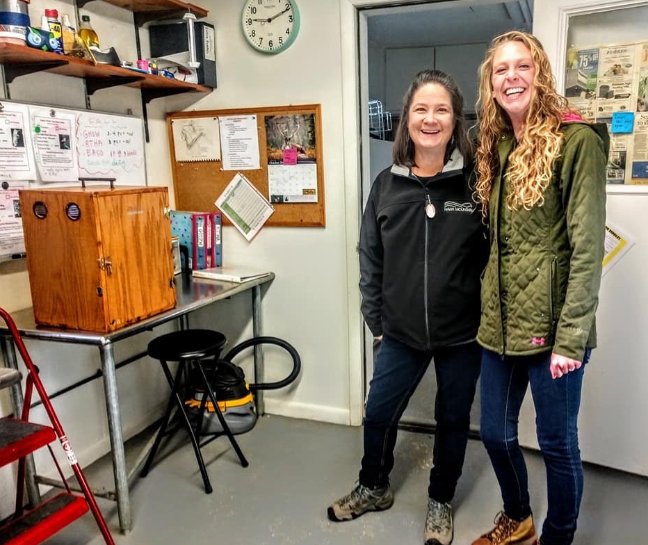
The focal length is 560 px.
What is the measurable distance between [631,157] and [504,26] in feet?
9.25

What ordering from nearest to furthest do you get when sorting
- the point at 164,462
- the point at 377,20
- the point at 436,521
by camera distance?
the point at 436,521 → the point at 164,462 → the point at 377,20

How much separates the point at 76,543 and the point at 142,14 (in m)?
2.29

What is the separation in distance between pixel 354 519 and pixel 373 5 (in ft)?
7.07

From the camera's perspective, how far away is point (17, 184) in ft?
6.92

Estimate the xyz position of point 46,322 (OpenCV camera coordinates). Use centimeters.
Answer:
(-97, 18, 198)

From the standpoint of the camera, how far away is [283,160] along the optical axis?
2768mm

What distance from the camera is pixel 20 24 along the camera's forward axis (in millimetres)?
1896

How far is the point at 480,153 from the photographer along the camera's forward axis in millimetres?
1733

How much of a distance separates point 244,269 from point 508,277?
5.31 feet

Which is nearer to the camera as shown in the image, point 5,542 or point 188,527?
point 5,542

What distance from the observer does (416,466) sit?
8.24 feet

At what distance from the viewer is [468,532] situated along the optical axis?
206 cm

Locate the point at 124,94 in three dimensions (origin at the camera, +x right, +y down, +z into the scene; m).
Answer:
(-0.95, -0.84, 2.67)

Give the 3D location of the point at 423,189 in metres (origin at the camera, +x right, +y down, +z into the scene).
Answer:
(0.32, -0.27, 1.84)

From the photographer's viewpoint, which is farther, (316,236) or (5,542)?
(316,236)

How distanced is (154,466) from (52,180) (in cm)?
130

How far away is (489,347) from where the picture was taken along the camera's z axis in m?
1.70

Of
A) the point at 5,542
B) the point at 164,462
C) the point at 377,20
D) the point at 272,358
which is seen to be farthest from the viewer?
the point at 377,20

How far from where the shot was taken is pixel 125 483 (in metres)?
2.04

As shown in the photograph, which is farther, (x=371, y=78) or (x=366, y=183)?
(x=371, y=78)

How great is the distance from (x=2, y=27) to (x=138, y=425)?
1.87m

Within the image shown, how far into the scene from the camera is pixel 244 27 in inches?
106
